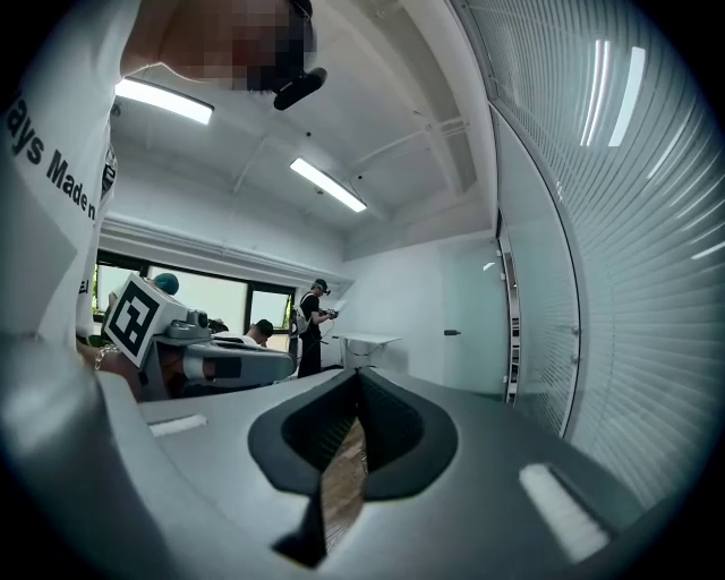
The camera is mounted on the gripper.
Please tell me the depth of the surface at (x=273, y=335) as seen from the camera.

about 2.83 metres

Depth reading at the surface at (x=236, y=235)?

about 2.12 metres

I need to know: is the surface at (x=500, y=222) nearer the camera than the surface at (x=263, y=199) is? (yes/no)

yes

